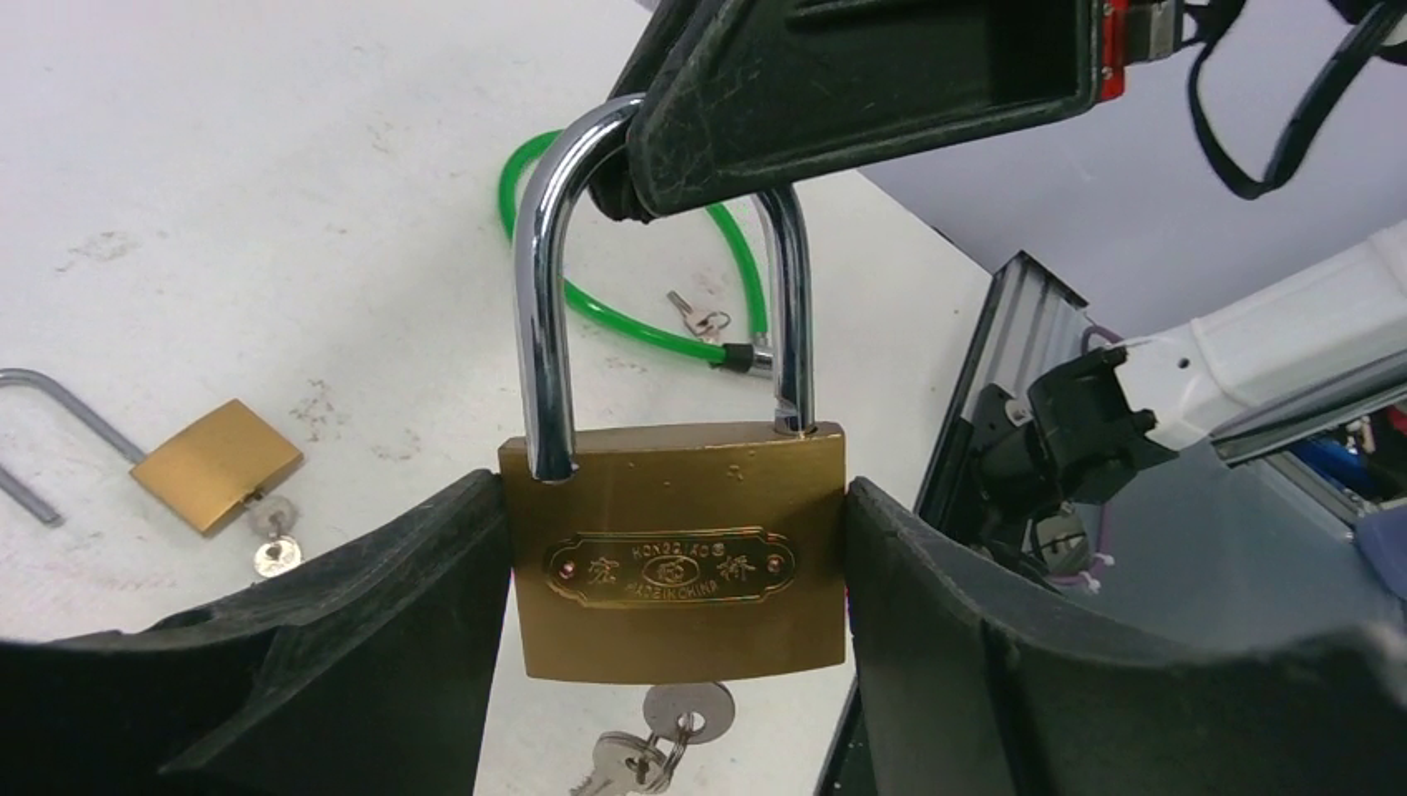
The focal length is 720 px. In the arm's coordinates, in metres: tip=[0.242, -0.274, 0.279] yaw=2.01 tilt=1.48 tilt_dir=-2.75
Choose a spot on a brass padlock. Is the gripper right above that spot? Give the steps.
Brass padlock: at (671, 518)
Spot straight below the gripper: (675, 488)
Gap right in the image ≈ -0.004 m
Gap up in the image ≈ -0.010 m
Image right, in the arm's axes = (cos(yaw), sin(yaw)) = (cos(2.01), sin(2.01)) = (-0.425, 0.905)
Image up, in the arm's axes = (-sin(yaw), cos(yaw)) = (-0.905, -0.425)
Move = gap right × image right + gap up × image up = -0.004 × (-0.425, 0.905) + (-0.010) × (-0.905, -0.425) = (0.011, 0.001) m
New position = tip + move = (0.242, -0.274) + (0.011, 0.001) = (0.253, -0.273) m
Length of the move = √(0.011² + 0.001²) = 0.011 m
Lined up (within 0.02 m)? 0.011 < 0.02, so yes
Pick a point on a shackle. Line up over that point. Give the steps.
Shackle: at (588, 141)
Spot straight below the gripper: (675, 488)
Gap right in the image ≈ -0.038 m
Gap up in the image ≈ 0.028 m
Image right, in the arm's axes = (cos(yaw), sin(yaw)) = (cos(2.01), sin(2.01)) = (-0.425, 0.905)
Image up, in the arm's axes = (-sin(yaw), cos(yaw)) = (-0.905, -0.425)
Move = gap right × image right + gap up × image up = -0.038 × (-0.425, 0.905) + 0.028 × (-0.905, -0.425) = (-0.009, -0.046) m
New position = tip + move = (0.242, -0.274) + (-0.009, -0.046) = (0.233, -0.320) m
Length of the move = √((-0.009)² + (-0.046)²) = 0.047 m
Lined up before the move (within 0.02 m)? 0.047 ≥ 0.02, so no
